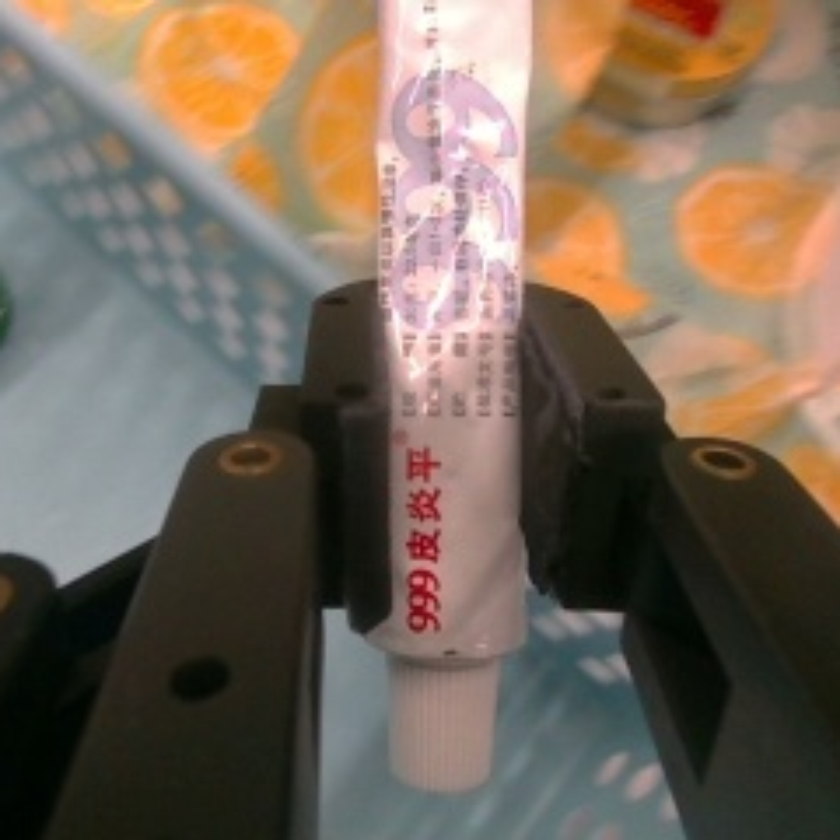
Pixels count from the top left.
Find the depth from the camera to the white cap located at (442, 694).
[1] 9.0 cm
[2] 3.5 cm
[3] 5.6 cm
[1]
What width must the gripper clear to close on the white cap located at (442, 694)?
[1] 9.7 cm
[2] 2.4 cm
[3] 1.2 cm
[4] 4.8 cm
[3]
